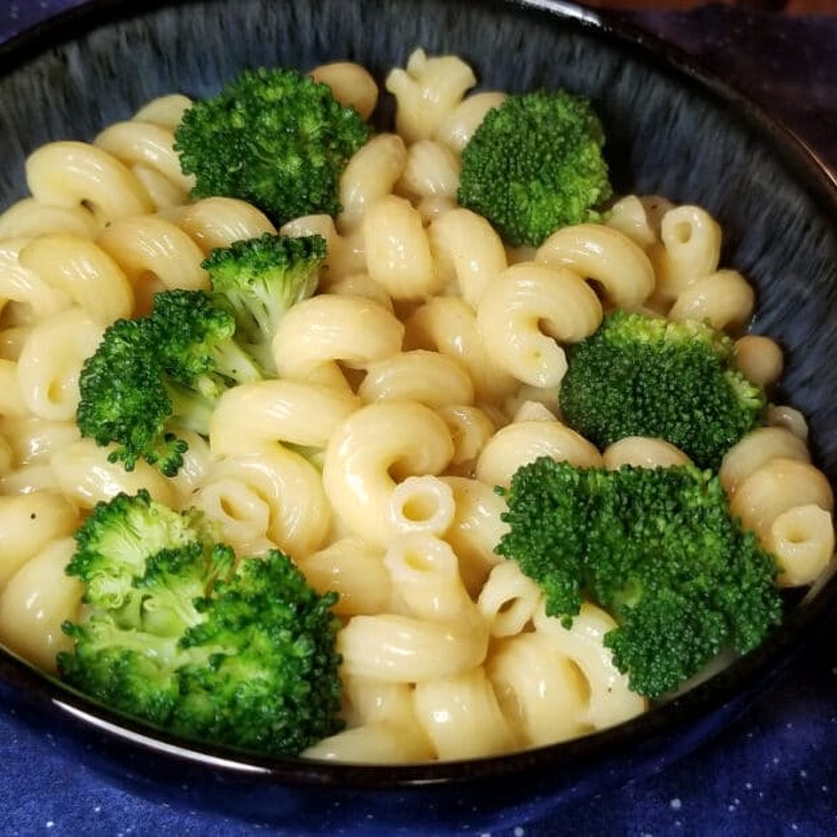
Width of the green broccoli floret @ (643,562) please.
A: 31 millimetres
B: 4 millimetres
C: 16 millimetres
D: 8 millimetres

A

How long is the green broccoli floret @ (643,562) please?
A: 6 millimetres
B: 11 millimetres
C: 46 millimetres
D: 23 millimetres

C

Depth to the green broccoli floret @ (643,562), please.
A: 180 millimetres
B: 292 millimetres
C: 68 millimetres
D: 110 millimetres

B

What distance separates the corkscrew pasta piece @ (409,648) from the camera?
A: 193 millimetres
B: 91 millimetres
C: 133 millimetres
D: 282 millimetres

D

